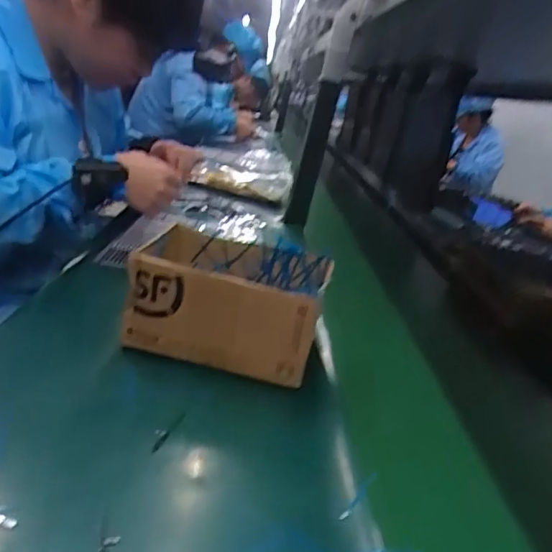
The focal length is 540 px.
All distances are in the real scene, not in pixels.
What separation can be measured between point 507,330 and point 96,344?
72.4 centimetres

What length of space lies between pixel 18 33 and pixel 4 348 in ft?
1.421

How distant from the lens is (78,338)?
58.5 centimetres

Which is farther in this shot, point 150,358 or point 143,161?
point 143,161

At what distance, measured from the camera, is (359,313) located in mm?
945

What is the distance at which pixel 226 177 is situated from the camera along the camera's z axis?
1483 millimetres

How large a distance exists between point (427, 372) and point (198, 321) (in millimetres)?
603

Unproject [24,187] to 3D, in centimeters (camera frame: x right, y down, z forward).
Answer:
(-32.2, -11.2, 68.7)

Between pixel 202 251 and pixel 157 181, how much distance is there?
0.683 ft

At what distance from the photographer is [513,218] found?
185.2 centimetres

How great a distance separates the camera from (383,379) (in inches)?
38.57

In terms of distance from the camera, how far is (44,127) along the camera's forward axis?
2.493ft

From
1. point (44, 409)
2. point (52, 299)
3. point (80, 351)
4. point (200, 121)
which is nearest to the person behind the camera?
point (44, 409)

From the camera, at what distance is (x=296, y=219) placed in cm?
115.4

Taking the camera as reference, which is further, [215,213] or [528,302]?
[215,213]

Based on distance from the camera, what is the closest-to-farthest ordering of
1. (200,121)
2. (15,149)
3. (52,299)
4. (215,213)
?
(52,299) < (15,149) < (215,213) < (200,121)

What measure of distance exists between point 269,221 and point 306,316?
0.710 meters

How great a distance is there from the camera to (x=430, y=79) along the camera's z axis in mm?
1996

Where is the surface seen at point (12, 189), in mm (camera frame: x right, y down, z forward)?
(-333, -109, 679)

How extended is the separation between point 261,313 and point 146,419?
14.6cm

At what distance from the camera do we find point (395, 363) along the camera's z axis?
3.278 feet

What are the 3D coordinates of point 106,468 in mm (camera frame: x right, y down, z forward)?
(-144, 162, 454)
